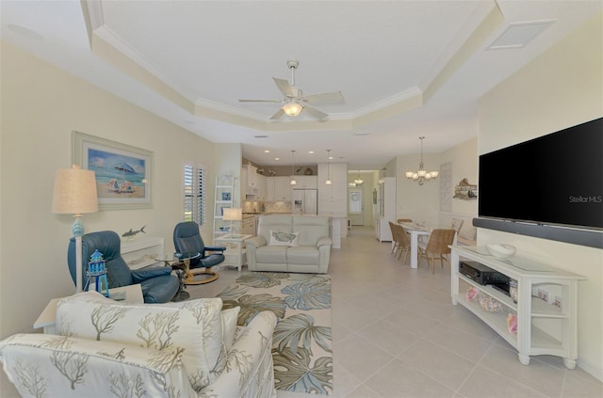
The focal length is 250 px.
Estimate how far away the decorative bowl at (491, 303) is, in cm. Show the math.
Edge pixels: (478, 296), (500, 310)
True span ≈ 29.1 cm
Apparent span = sqrt((500 - 478)^2 + (310 - 296)^2) = 26 px
Distance = focal length * true span / apparent span = 250 * 29.1 / 26 = 279.8 cm
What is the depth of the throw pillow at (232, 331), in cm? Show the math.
Edge pixels: (232, 307), (226, 351)
True span ≈ 23.7 cm
Apparent span = sqrt((232 - 226)^2 + (351 - 307)^2) = 44 px
Distance = focal length * true span / apparent span = 250 * 23.7 / 44 = 134.7 cm
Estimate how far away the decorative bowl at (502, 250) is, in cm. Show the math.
Edge pixels: (487, 249), (515, 249)
True span ≈ 29.8 cm
Apparent span = 515 - 487 = 28 px
Distance = focal length * true span / apparent span = 250 * 29.8 / 28 = 266.1 cm
